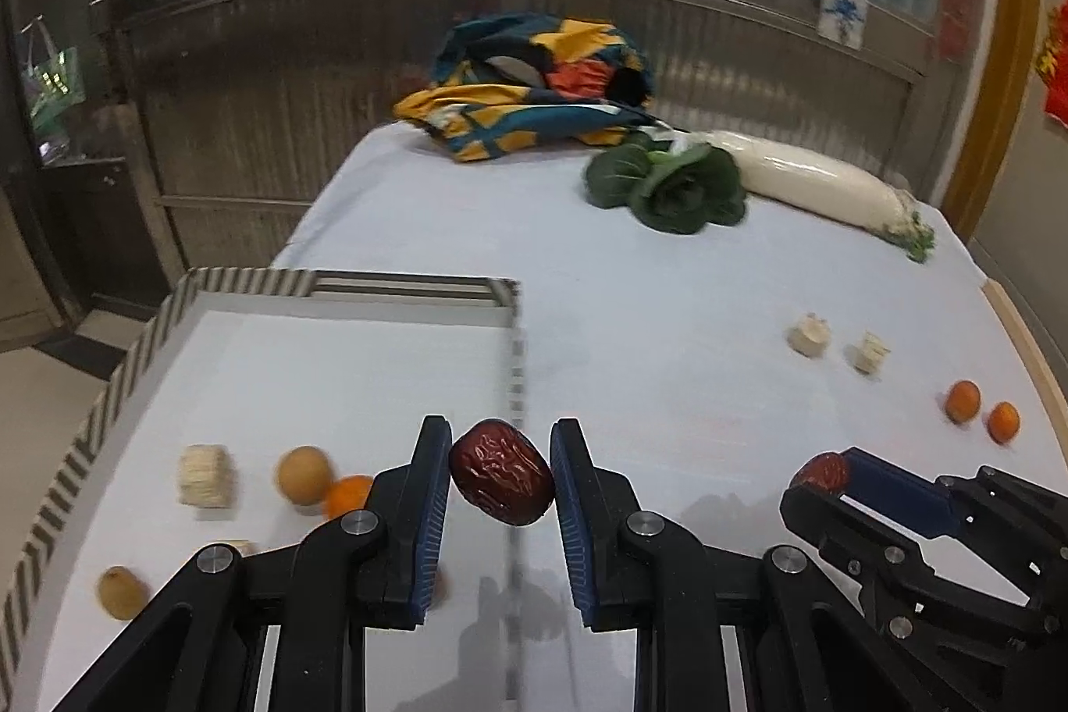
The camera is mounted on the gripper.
If a camera held a short fixed distance away must tile images to capture a whole object, which of the dark red date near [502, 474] or the colourful cloth near [497, 58] would need fewer tiles? Format: JSON
Answer:
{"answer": "the dark red date"}
If you rescaled a life-size picture of the colourful cloth near [497, 58] to the real size of the dark red date, would it get smaller? Format: JSON
Answer:
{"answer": "yes"}
